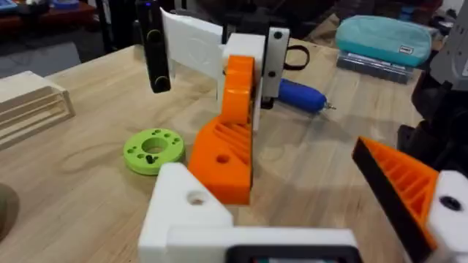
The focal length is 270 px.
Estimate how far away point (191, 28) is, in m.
0.29
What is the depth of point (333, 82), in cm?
68.3
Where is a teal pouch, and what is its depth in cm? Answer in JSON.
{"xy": [384, 40], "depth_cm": 74.0}
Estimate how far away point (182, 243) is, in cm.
8.8
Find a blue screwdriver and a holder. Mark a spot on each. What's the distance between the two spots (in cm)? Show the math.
Blue screwdriver: at (300, 95), depth ≈ 53.5 cm
Holder: at (183, 212), depth ≈ 10.3 cm
Gap in the image plane ≈ 19.0 cm
Depth gap = 53.5 - 10.3 = 43.2 cm
Straight-line distance = √(gap in the image plane² + depth gap²) = √(19.0² + 43.2²) = 47.2 cm
